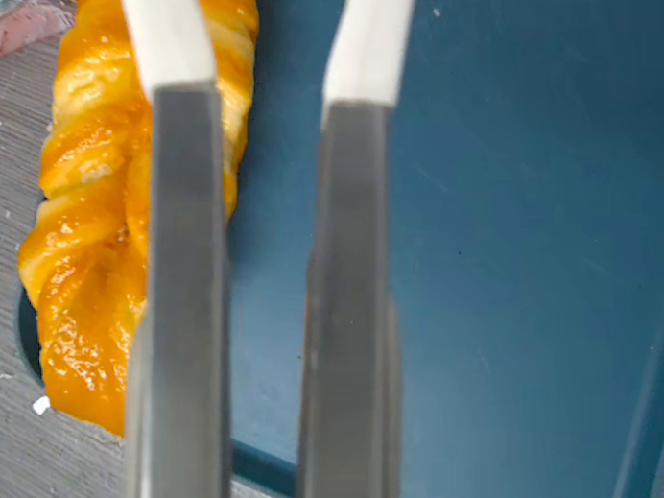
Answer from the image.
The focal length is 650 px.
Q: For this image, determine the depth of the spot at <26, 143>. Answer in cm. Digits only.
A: 30.2
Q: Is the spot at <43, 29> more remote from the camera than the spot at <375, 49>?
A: Yes
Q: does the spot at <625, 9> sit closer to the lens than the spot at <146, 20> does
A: No
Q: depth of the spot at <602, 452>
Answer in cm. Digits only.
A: 26.3
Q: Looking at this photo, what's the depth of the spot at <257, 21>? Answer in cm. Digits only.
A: 24.9
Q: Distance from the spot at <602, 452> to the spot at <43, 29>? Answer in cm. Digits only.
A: 29.0
